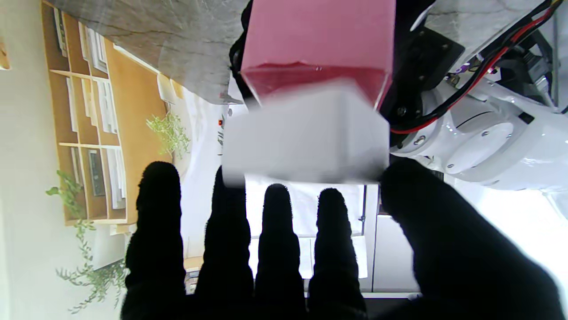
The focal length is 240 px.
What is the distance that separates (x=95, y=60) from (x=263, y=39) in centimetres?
48.3

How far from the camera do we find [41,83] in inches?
13.02

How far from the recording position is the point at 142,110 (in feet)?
1.712

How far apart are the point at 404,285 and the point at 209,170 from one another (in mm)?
3894

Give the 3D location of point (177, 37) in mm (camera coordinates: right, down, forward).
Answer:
(-190, -233, 453)

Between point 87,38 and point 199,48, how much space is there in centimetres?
19.1

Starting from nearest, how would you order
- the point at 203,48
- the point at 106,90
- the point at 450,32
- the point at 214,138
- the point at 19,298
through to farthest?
the point at 19,298, the point at 450,32, the point at 106,90, the point at 203,48, the point at 214,138

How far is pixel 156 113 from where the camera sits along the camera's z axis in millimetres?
566

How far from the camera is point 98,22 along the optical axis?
41.3 centimetres

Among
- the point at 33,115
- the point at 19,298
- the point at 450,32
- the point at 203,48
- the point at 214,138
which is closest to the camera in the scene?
the point at 19,298

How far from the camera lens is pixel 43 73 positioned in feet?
1.103

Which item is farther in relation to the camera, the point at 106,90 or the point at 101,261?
the point at 106,90

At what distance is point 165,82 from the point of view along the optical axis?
64.3 cm

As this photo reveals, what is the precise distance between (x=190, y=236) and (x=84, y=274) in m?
0.385

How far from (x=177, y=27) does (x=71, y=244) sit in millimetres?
375

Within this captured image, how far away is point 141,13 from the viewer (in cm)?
38.4

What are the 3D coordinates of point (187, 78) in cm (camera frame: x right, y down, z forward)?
(-25.0, -22.8, 66.7)

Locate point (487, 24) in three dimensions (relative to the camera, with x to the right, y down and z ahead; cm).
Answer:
(32.0, -20.9, 36.3)

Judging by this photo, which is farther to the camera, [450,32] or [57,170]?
[450,32]

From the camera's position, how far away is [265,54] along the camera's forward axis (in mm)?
90

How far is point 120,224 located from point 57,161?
14.0cm

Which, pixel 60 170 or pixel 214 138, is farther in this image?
pixel 214 138

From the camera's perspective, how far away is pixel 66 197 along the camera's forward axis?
33.1cm
